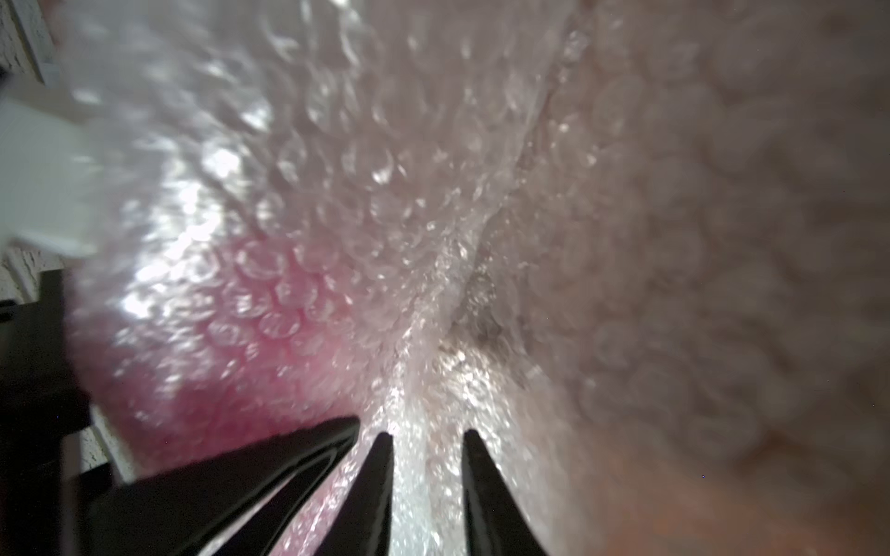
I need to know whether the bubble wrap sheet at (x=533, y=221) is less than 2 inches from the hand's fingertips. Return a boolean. false
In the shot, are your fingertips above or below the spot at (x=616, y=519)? above
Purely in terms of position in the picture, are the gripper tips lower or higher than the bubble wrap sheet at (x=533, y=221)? lower
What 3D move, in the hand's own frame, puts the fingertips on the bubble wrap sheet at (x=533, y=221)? right by 1.1 inches, up by 2.4 inches, forward by 0.8 inches
